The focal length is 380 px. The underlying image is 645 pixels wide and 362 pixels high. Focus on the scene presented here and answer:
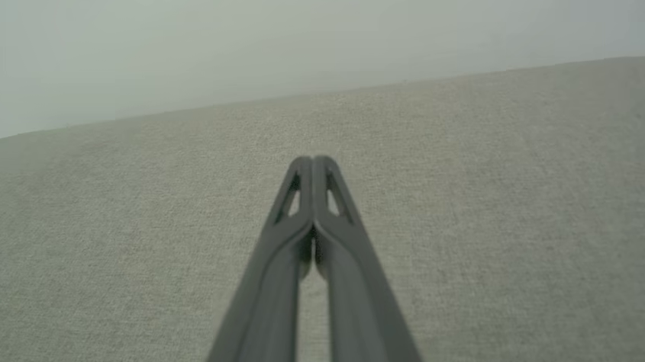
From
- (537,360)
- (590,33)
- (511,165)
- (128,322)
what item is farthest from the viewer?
(590,33)

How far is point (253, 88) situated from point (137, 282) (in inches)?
18.75

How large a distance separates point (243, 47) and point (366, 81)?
0.712 ft

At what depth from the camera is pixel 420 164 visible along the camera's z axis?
0.285 m

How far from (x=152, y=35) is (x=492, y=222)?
621 mm

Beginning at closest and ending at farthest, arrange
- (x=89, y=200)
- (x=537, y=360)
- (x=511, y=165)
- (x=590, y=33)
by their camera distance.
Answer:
(x=537, y=360)
(x=511, y=165)
(x=89, y=200)
(x=590, y=33)

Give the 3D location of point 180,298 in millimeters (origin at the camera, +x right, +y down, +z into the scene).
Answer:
(-85, 70, 227)

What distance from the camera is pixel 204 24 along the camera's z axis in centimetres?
59.3

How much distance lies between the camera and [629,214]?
220 mm

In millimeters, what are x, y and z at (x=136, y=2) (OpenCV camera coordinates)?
(-312, -298, 583)

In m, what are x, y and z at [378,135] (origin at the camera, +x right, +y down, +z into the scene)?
(0.049, -0.041, 0.330)

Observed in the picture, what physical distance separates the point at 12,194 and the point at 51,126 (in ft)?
1.684

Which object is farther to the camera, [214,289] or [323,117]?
[323,117]

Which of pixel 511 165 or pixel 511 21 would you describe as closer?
pixel 511 165

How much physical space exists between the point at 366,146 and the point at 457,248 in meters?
0.125

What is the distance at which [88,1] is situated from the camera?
1.932 ft

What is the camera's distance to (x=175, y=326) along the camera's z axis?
213mm

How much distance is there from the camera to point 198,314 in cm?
21.6

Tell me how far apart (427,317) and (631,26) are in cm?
59.4

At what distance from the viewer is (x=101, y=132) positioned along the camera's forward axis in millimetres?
459

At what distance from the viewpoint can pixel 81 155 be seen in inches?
16.14

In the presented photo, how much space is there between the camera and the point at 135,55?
0.643 metres

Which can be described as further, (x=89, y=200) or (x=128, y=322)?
(x=89, y=200)
